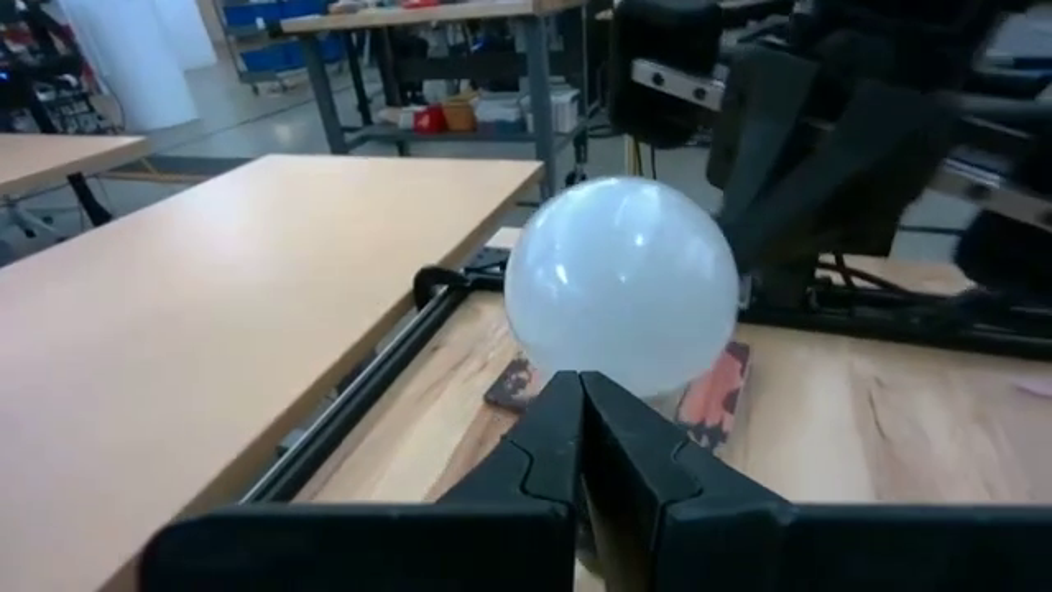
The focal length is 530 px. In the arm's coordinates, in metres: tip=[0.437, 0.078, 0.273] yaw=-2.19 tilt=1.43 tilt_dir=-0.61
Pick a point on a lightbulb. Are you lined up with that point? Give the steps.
Lightbulb: at (622, 273)
Going straight down, the gripper lands: below the picture
Offset right in the picture ~ 0.011 m
Offset up in the picture ~ 0.019 m
Picture right, in the arm's axes = (cos(yaw), sin(yaw)) = (cos(-2.19), sin(-2.19)) = (-0.580, -0.814)
Picture up, in the arm's axes = (-sin(yaw), cos(yaw)) = (0.814, -0.580)
Move = offset right * picture right + offset up * picture up = 0.011 * (-0.580, -0.814) + 0.019 * (0.814, -0.580) = (0.009, -0.020) m
Goal = tip + move = (0.437, 0.078) + (0.009, -0.020) = (0.446, 0.058) m
Length of the move = sqrt(0.009**2 + (-0.020)**2) = 0.022 m
Lined up (within 0.02 m)? 0.022 >= 0.02, so no
